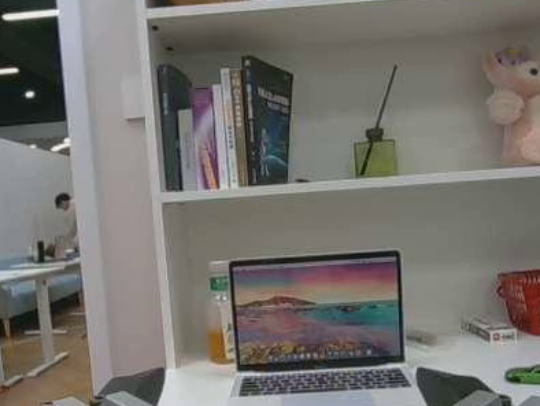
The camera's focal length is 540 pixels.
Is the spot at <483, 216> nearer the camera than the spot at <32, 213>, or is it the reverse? The spot at <483, 216>
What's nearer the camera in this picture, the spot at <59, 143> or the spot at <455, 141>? The spot at <455, 141>
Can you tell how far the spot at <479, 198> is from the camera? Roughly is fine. Approx. 1.2 m
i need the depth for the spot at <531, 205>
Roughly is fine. Approx. 1.2 m
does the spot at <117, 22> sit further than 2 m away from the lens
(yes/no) No
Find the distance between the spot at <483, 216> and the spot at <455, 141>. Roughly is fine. Approx. 0.2 m
